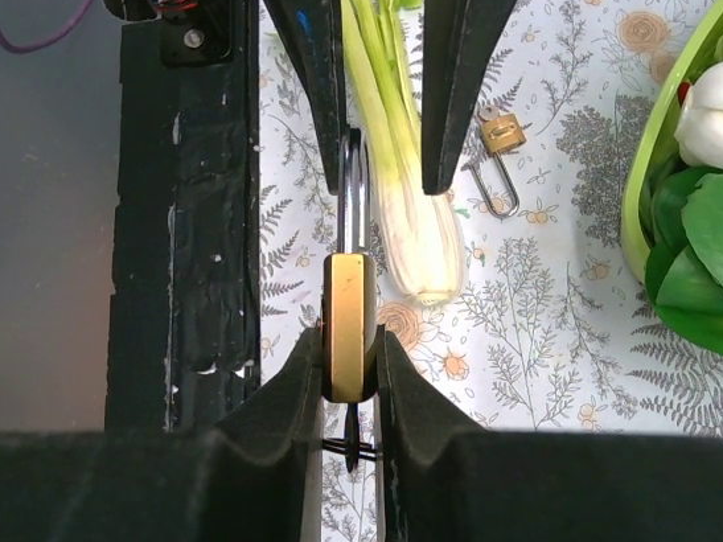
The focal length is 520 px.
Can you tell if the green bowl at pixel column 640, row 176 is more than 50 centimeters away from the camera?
no
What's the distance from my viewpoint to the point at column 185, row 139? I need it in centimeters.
46.8 centimeters
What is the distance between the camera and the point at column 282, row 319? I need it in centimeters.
41.8 centimeters
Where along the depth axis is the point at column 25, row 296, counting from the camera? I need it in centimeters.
45.4 centimeters
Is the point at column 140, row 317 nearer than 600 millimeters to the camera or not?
yes
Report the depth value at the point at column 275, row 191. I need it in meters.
0.444 meters
